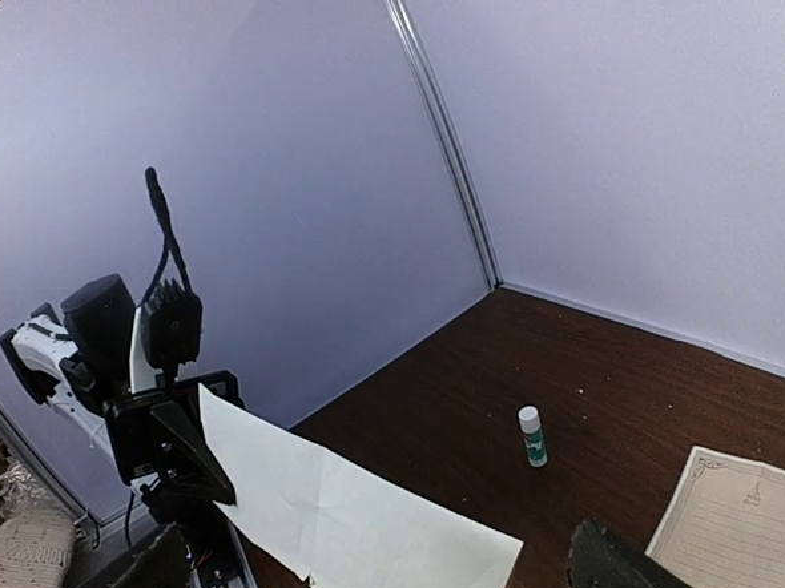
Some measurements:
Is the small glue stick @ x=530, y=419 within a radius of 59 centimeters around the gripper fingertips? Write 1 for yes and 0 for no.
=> 1
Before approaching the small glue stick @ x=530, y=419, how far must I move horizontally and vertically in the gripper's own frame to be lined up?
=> 18.1 centimeters right / 22.1 centimeters down
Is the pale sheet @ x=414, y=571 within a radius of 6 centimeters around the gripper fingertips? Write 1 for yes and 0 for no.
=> 0
